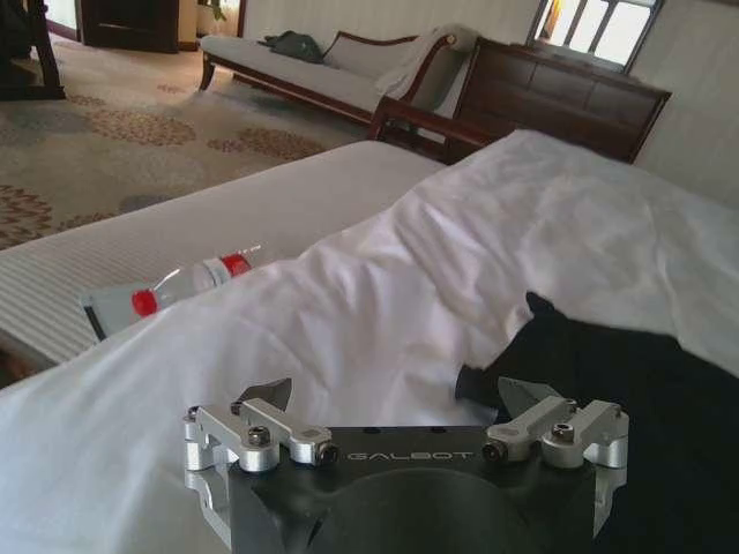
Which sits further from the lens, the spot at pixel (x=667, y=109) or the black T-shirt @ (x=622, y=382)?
the spot at pixel (x=667, y=109)
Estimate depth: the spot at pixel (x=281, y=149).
2.68 meters
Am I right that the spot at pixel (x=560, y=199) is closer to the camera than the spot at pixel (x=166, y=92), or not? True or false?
true
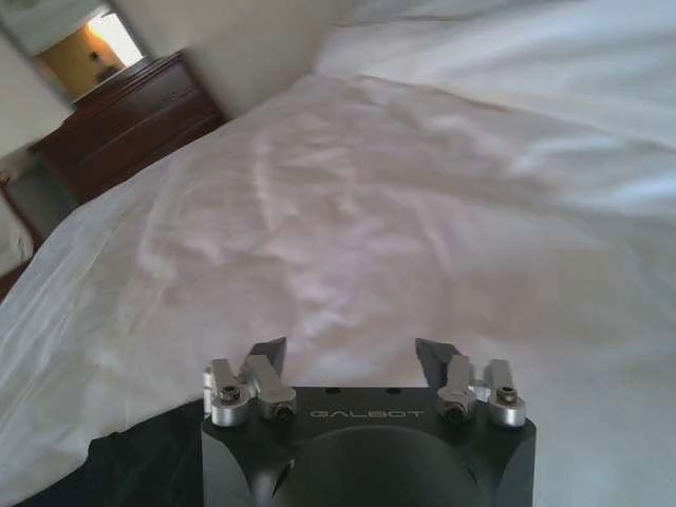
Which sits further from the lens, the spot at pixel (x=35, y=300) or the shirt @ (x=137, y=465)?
the spot at pixel (x=35, y=300)
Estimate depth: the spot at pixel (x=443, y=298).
0.35 meters
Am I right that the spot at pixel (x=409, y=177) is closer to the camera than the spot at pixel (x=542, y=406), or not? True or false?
false
